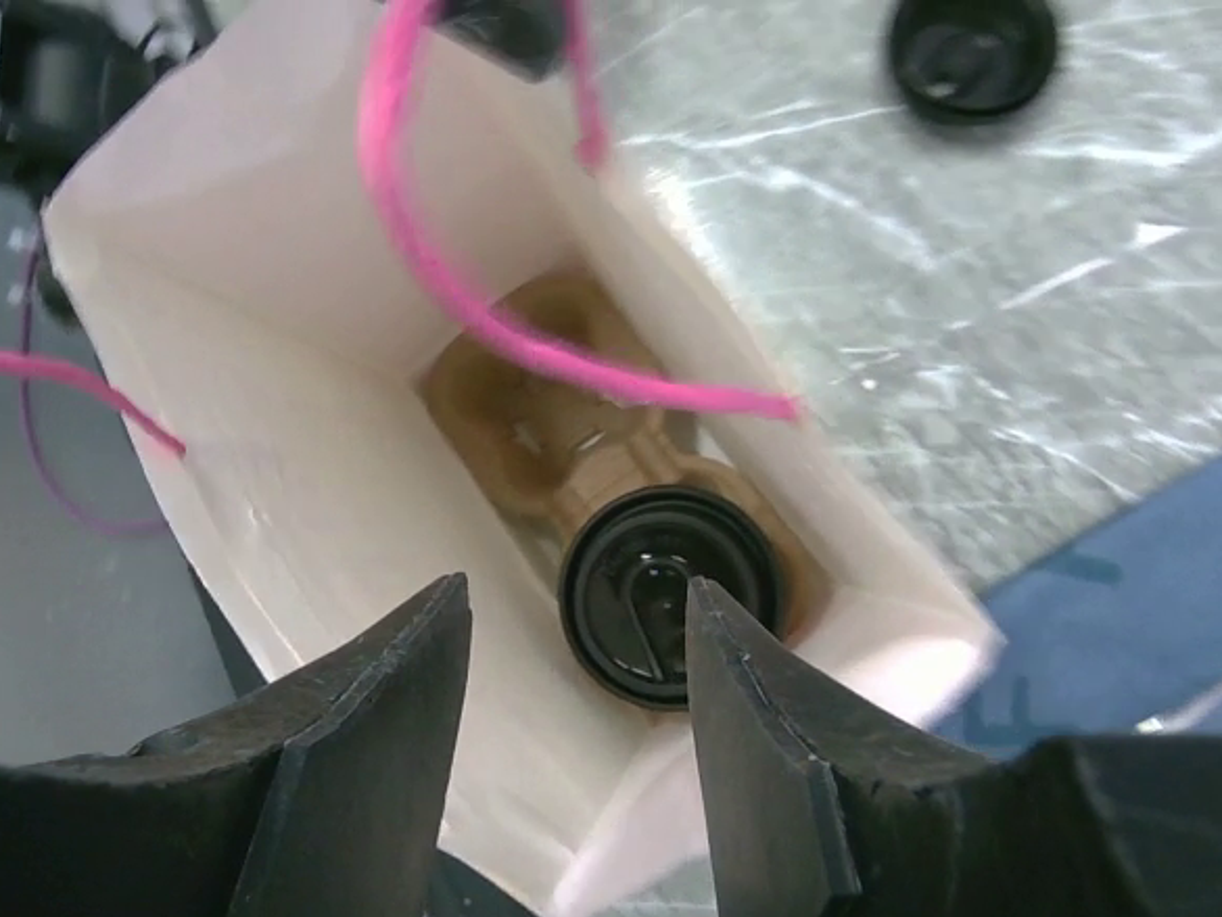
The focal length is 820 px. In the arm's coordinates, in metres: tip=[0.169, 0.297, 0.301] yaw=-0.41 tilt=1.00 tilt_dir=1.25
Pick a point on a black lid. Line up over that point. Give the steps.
Black lid: at (659, 537)
Where the gripper would land: (653, 595)
Error right in the picture ≈ 0.003 m
Error up in the picture ≈ 0.022 m
Picture right, in the arm's axes = (cos(yaw), sin(yaw)) = (cos(-0.41), sin(-0.41)) = (0.917, -0.399)
Picture up, in the arm's axes = (-sin(yaw), cos(yaw)) = (0.399, 0.917)
Move = error right × picture right + error up × picture up = 0.003 × (0.917, -0.399) + 0.022 × (0.399, 0.917) = (0.012, 0.019) m
New position = tip + move = (0.169, 0.297) + (0.012, 0.019) = (0.181, 0.316) m
Length of the move = √(0.012² + 0.019²) = 0.022 m
Lined up to begin with (within 0.02 m)? 0.022 ≥ 0.02, so no
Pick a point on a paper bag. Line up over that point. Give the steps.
Paper bag: at (241, 291)
Where the gripper would land: (653, 595)
Error right in the picture ≈ -0.126 m
Error up in the picture ≈ 0.098 m
Picture right, in the arm's axes = (cos(yaw), sin(yaw)) = (cos(-0.41), sin(-0.41)) = (0.917, -0.399)
Picture up, in the arm's axes = (-sin(yaw), cos(yaw)) = (0.399, 0.917)
Move = error right × picture right + error up × picture up = -0.126 × (0.917, -0.399) + 0.098 × (0.399, 0.917) = (-0.076, 0.140) m
New position = tip + move = (0.169, 0.297) + (-0.076, 0.140) = (0.093, 0.437) m
Length of the move = √((-0.076)² + 0.140²) = 0.159 m
Lined up to begin with (within 0.02 m)? 0.159 ≥ 0.02, so no
